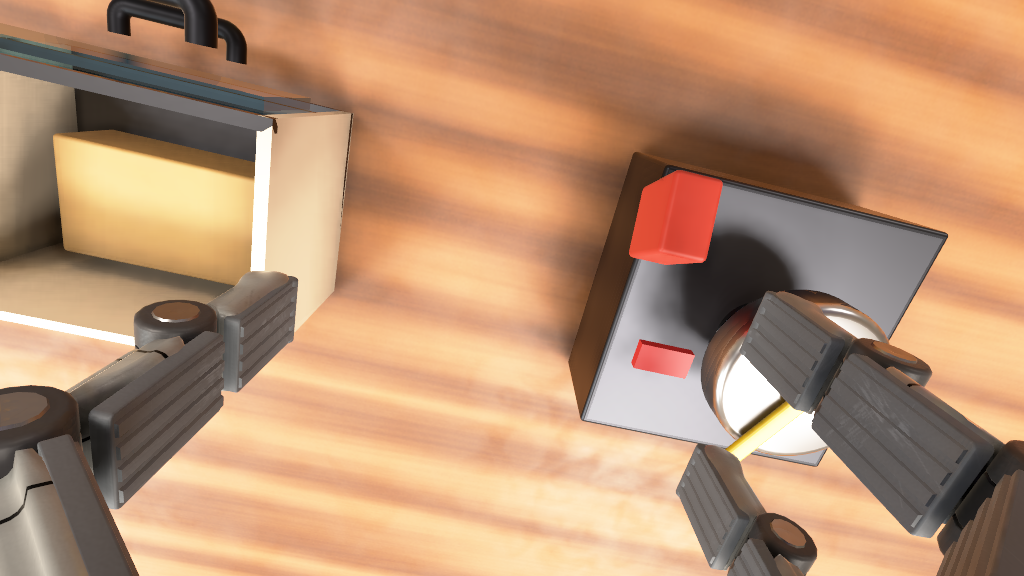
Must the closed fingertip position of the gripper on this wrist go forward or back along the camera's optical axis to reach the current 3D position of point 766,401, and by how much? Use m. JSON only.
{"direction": "forward", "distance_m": 0.041}

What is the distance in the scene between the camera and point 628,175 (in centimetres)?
25.3

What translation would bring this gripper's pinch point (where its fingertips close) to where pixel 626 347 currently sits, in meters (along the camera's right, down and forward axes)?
(0.054, 0.008, 0.084)

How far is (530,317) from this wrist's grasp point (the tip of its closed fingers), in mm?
144

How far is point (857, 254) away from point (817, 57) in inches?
4.03

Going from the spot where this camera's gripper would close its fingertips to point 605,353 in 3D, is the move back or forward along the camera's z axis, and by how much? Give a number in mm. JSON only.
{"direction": "forward", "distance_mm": 85}

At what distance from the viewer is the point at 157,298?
22.4 centimetres

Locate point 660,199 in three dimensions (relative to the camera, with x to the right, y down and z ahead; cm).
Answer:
(5.4, -3.2, 17.7)

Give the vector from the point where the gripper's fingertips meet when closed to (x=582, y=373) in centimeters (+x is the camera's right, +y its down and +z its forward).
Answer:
(3.7, 2.6, 11.3)

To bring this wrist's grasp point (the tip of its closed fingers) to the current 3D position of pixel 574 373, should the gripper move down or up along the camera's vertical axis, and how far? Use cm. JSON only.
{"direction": "down", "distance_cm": 2.9}

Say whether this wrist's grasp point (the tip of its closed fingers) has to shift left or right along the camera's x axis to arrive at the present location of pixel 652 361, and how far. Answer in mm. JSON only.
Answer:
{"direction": "right", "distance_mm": 51}

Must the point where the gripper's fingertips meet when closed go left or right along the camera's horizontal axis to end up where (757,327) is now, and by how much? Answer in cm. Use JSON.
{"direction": "right", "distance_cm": 6.9}

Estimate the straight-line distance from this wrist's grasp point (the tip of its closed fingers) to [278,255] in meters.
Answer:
0.110

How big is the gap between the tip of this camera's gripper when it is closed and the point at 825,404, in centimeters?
7.9

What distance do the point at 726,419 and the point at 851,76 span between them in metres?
0.186

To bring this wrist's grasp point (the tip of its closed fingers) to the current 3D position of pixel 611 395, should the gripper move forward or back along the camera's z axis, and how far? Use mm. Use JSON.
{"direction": "forward", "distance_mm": 93}

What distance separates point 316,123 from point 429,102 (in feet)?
0.211

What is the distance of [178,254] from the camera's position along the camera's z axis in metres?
0.231

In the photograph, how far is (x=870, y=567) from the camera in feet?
1.189

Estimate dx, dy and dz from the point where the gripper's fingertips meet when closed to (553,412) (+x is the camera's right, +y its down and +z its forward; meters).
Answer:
(0.026, 0.060, 0.168)
